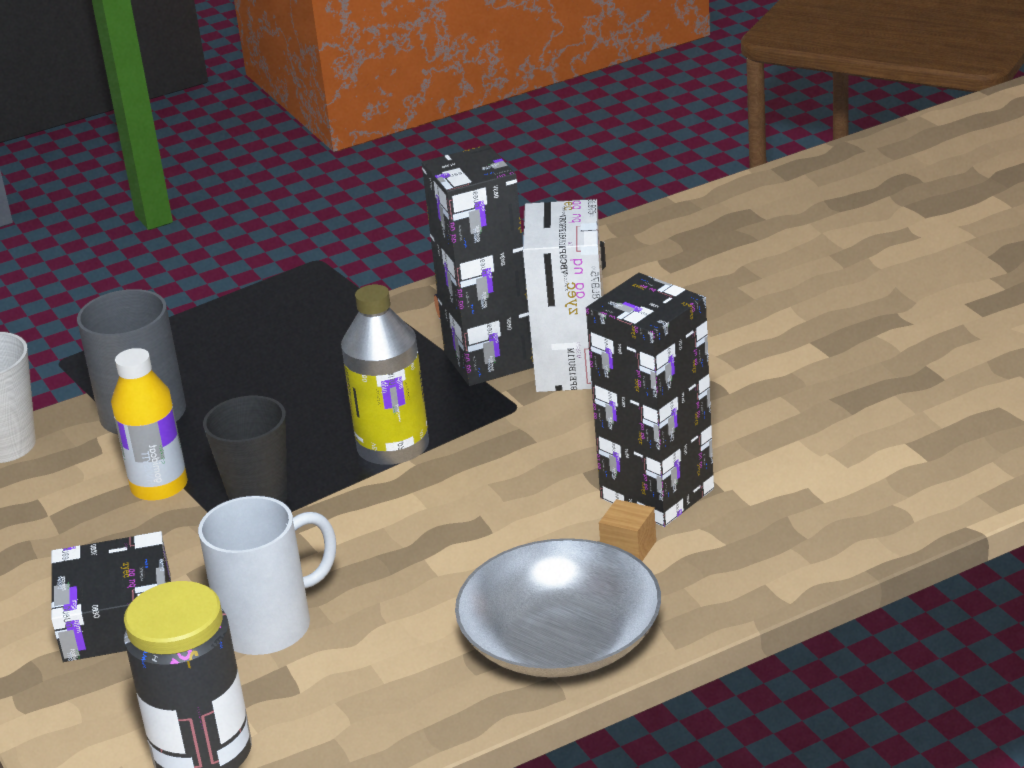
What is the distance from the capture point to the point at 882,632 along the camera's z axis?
294.9 centimetres

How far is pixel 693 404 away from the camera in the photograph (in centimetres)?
184.7

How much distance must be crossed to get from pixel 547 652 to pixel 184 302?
2.23 m

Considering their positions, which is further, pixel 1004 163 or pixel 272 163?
pixel 272 163

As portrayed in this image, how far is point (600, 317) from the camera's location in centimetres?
180.5

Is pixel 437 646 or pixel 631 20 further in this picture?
pixel 631 20

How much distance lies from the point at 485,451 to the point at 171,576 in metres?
0.31

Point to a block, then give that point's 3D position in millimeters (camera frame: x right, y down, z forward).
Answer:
[629,527], at (98, 120, 1820)

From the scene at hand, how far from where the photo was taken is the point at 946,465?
1.92 metres

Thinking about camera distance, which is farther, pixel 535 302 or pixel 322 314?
pixel 322 314

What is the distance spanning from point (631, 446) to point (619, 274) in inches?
16.68

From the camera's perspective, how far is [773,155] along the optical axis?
13.594ft

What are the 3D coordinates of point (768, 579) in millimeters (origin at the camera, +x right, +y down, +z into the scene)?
(212, 162, 1803)

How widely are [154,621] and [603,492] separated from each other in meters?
0.47

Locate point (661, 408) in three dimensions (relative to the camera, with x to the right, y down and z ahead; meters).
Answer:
(0.124, 0.020, 1.813)

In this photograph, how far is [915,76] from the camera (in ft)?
11.02

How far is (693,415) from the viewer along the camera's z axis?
185.3 cm

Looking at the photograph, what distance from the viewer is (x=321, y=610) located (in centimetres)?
181.9
